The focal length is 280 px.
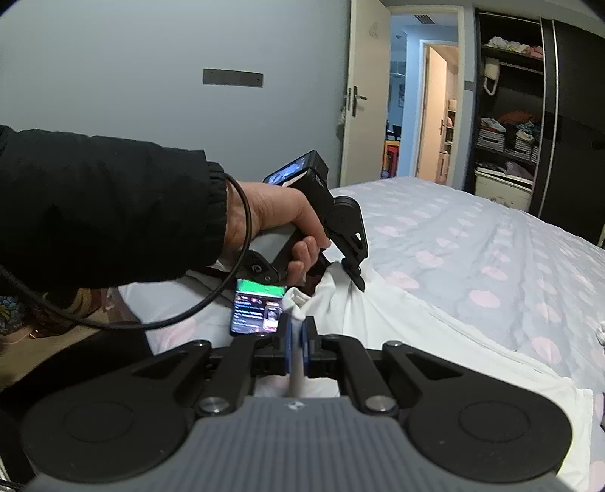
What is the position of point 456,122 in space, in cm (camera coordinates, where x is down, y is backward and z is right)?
(-117.0, -203.7, 139.0)

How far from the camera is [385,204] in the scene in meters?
1.025

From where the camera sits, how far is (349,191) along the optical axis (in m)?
1.159

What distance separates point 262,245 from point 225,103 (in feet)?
5.004

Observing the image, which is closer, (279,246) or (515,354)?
(279,246)

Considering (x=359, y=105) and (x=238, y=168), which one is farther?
(x=359, y=105)

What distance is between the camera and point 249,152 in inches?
66.62

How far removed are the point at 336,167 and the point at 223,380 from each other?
234.8cm

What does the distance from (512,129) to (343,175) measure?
169.8 centimetres

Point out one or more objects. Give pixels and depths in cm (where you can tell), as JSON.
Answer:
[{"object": "white garment", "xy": [396, 333]}, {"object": "lit phone", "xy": [257, 309]}, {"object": "bed", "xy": [473, 242], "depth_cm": 75.7}]

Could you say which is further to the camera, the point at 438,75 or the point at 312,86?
the point at 438,75

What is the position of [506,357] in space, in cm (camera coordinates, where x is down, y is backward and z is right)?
(15.7, -32.7, 31.6)

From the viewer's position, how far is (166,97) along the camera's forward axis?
1.203 m

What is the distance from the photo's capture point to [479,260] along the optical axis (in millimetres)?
642

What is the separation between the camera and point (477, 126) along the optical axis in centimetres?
202.0

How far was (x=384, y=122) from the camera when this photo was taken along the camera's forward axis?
246.4 centimetres

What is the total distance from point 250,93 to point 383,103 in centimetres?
143.0

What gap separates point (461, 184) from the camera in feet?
7.277
